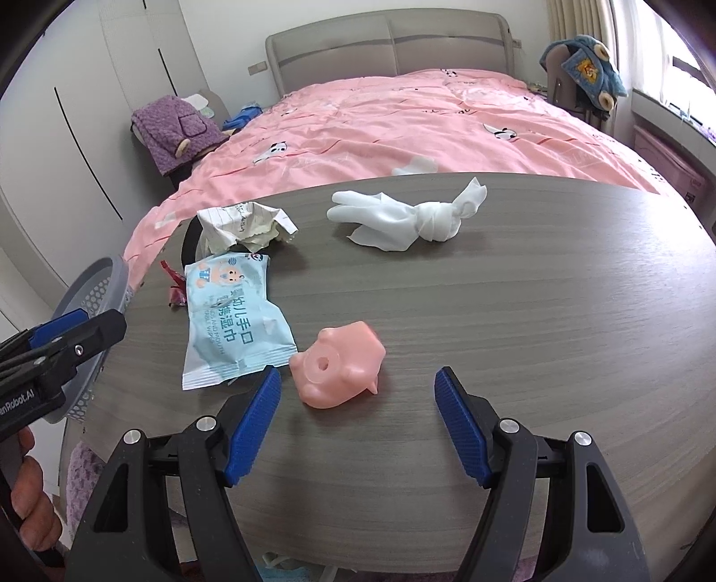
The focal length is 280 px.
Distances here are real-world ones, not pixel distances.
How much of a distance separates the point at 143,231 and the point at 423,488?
791 mm

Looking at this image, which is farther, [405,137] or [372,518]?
[405,137]

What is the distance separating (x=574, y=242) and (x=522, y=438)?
18.1 centimetres

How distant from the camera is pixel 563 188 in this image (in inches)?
8.26

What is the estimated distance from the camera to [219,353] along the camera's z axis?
14.1 centimetres

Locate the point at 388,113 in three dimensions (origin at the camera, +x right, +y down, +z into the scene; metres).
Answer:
(0.086, -0.540, 0.662)

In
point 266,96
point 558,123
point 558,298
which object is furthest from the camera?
point 266,96

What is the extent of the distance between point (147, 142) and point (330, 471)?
1627 mm

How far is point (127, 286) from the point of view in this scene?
0.244 metres

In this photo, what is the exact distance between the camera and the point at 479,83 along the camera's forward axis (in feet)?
3.474

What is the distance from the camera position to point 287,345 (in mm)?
148

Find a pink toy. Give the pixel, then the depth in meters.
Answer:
(338, 367), 0.115 meters

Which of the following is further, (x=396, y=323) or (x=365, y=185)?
(x=365, y=185)

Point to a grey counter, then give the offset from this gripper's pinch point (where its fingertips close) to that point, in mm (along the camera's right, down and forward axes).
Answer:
(492, 336), offset (73, -16, 10)

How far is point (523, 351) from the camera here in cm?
12.9

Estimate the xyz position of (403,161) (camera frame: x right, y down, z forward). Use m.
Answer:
(0.073, -0.228, 0.409)

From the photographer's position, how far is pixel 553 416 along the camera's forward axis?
10.4 centimetres

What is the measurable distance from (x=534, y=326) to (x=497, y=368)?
3.7 centimetres

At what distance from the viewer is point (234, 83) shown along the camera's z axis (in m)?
1.656
